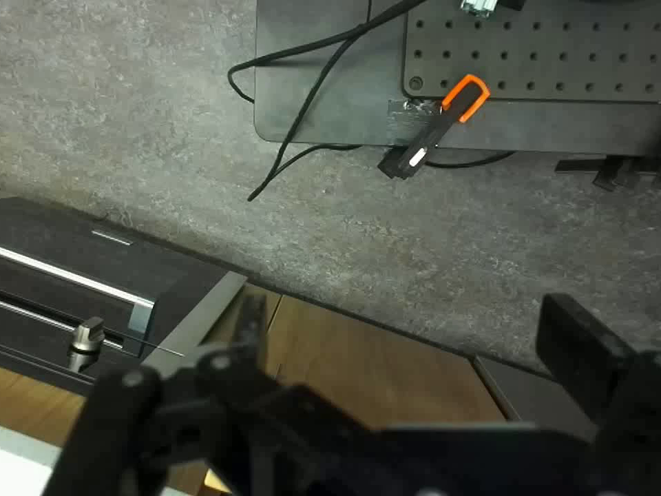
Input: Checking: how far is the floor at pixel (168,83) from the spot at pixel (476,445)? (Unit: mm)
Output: 1256
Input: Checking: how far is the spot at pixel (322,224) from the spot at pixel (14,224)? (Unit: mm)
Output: 672
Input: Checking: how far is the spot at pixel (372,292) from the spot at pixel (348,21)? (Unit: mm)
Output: 884
